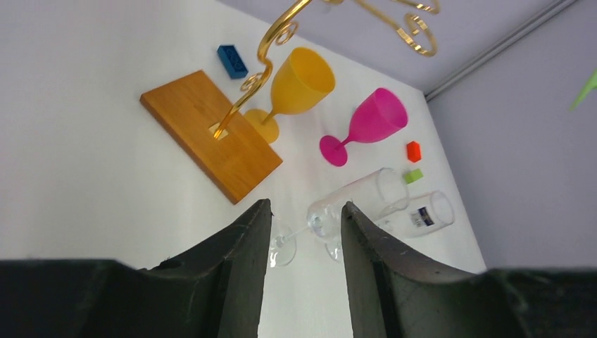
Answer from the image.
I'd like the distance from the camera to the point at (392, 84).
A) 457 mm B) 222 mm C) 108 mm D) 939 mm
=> D
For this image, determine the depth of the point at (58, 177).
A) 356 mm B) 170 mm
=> A
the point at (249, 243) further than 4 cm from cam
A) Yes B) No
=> A
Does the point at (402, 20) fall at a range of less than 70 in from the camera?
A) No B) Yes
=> B
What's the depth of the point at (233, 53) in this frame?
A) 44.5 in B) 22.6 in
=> B
